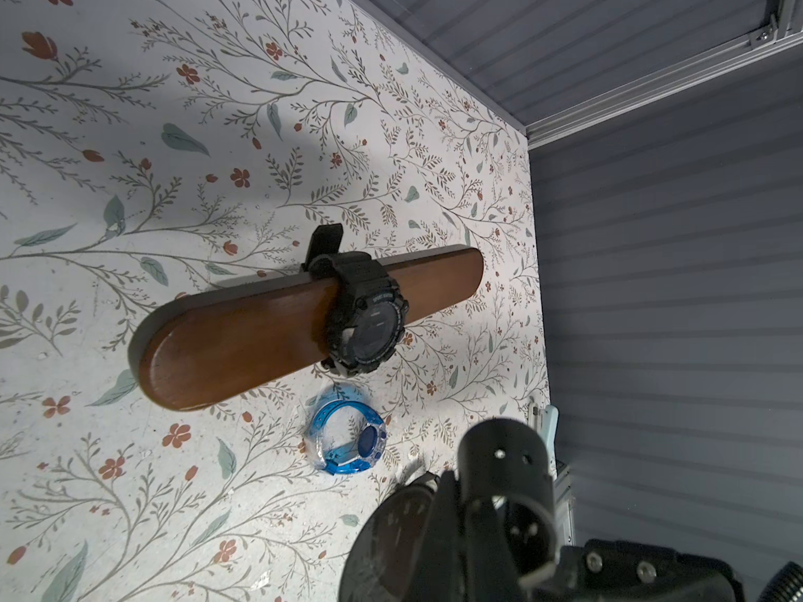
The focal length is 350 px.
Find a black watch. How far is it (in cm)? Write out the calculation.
Location: (366, 324)
Endpoints: (328, 316), (407, 301)
Apparent span = √((407 - 328)² + (316 - 301)²) = 80 px
Physical span ≈ 4.6 cm
Depth = focal length × physical span / apparent span = 350 × 4.6 / 80 = 20.1 cm
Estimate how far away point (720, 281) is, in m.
0.633
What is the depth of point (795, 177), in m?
0.578
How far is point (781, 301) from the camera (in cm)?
58.3
